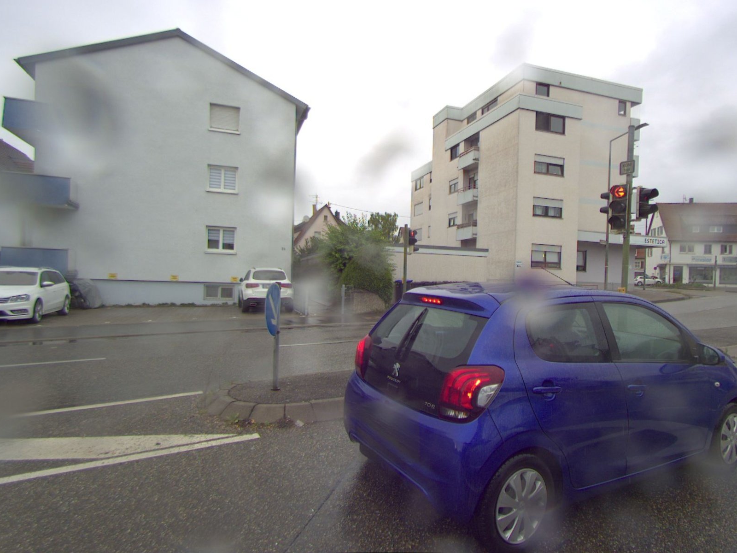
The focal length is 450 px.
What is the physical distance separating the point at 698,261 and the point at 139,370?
74615mm

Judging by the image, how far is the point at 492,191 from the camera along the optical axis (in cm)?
3199

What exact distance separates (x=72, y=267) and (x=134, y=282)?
2.30 metres

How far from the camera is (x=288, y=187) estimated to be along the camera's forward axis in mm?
21551

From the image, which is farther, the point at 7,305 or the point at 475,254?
the point at 475,254

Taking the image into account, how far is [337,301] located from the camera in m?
17.3

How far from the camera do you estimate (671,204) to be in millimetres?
70107

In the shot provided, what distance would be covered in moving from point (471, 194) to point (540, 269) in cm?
790

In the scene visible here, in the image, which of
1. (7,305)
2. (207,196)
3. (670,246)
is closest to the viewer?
(7,305)

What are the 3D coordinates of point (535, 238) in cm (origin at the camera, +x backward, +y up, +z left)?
(-2991, 246, -1124)

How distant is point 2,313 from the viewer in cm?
1168

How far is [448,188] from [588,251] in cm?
1242

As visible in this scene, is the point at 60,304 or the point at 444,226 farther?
the point at 444,226

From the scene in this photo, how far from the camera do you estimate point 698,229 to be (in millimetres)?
66037

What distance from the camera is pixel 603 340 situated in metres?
2.79

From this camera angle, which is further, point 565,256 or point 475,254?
point 565,256

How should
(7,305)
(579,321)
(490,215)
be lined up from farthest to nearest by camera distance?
(490,215), (7,305), (579,321)

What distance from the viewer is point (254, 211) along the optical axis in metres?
21.1

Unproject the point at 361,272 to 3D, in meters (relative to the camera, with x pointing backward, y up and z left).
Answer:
(-16.93, 0.14, 0.24)

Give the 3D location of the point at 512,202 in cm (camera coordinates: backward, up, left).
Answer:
(-2955, 470, -956)

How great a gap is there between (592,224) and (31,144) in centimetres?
3362

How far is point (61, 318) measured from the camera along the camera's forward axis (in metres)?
13.2

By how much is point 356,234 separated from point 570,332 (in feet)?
52.6
